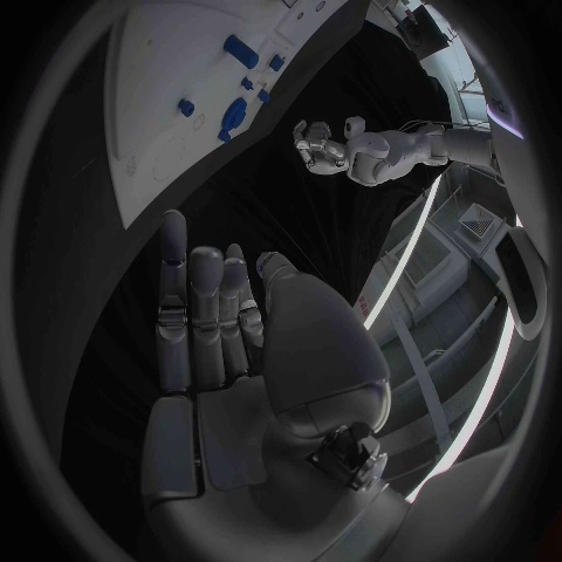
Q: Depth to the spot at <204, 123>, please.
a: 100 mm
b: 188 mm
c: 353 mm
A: b
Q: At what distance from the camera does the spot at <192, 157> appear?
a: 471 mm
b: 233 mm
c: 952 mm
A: b
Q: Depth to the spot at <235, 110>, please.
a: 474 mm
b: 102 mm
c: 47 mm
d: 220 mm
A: d
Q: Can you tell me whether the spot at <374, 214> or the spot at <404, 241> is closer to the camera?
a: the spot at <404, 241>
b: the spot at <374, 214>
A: b
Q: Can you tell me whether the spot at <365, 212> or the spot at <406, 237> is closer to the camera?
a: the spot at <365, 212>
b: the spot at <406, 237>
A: a
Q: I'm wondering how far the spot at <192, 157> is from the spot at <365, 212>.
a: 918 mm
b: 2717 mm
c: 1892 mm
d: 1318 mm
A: d
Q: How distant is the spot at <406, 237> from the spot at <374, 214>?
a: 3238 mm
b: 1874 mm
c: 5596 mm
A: b
